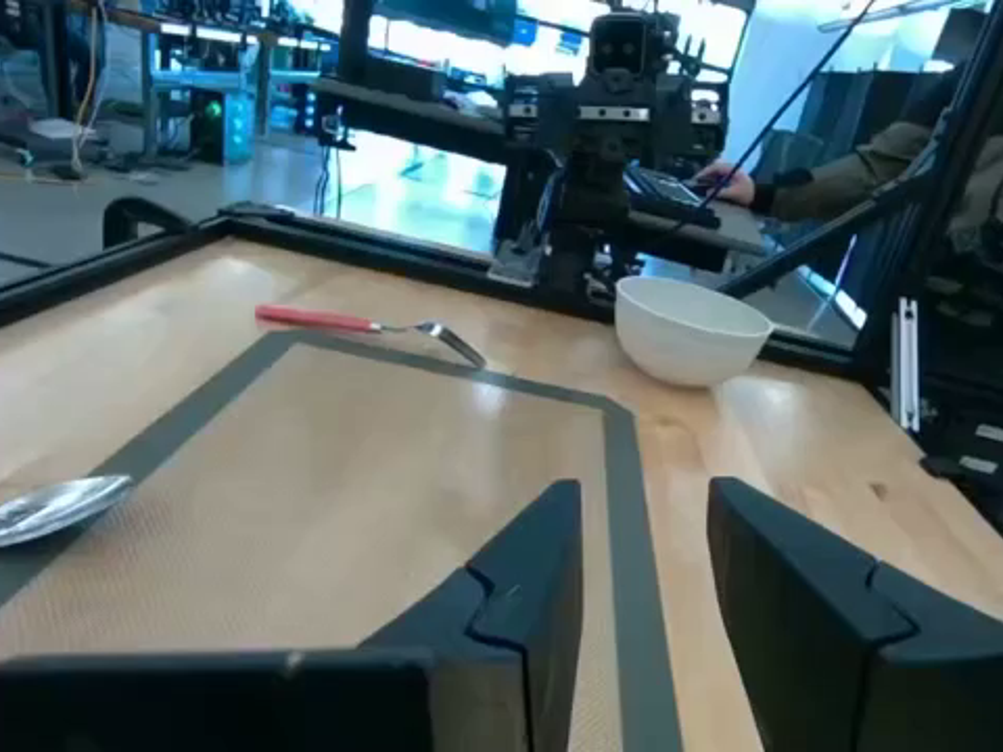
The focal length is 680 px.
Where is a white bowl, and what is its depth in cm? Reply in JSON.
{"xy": [690, 333], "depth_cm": 57.8}
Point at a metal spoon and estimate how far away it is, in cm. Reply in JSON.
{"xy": [59, 504], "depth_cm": 29.0}
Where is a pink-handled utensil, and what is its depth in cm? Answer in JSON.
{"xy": [318, 320], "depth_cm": 56.1}
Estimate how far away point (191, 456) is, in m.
0.37
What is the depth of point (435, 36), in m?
1.13
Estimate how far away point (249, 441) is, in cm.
39.4
